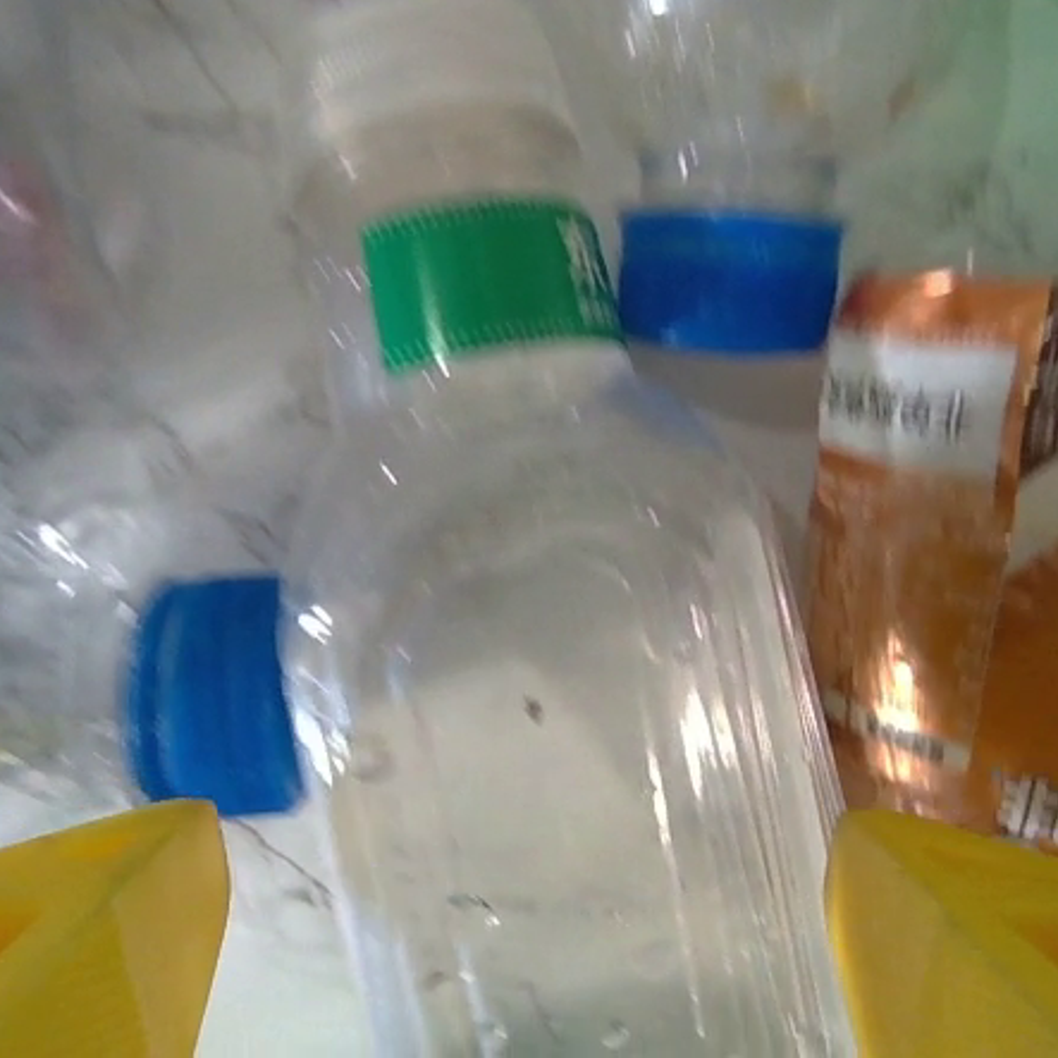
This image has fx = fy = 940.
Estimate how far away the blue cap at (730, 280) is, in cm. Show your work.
Real size ≈ 1.7 cm
Edges: (726, 351), (734, 213)
Apparent size = √((734 − 726)² + (351 − 213)²) = 138 px
Distance from the camera = focal length × real size ÷ apparent size = 940 × 1.7 ÷ 138 = 11.6 cm
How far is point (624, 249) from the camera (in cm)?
13.1
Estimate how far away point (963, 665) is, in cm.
10.6
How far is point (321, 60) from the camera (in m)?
0.119
